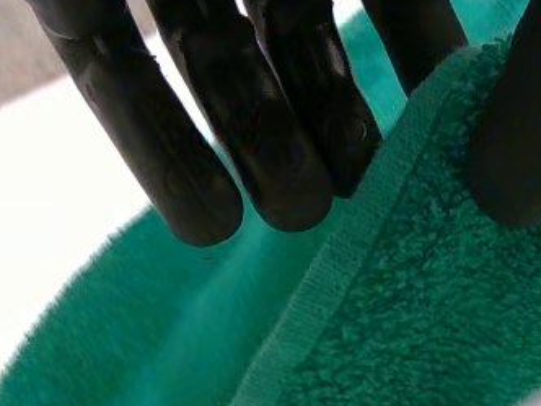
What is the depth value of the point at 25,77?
24.4in
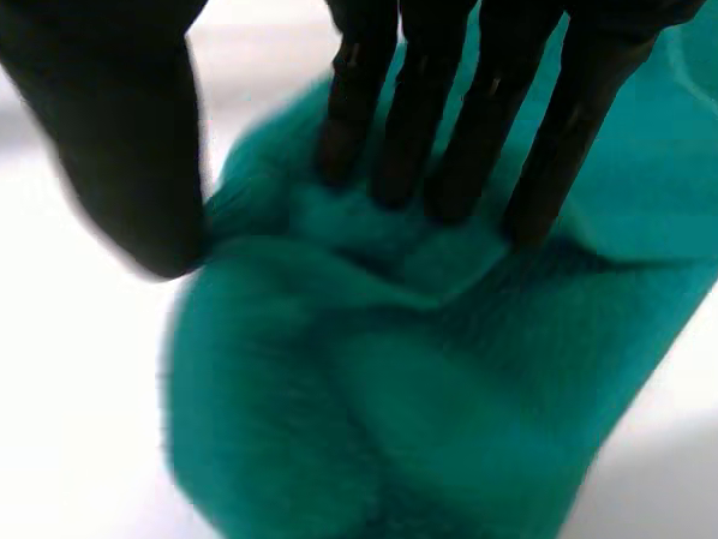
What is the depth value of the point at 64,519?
6.6in
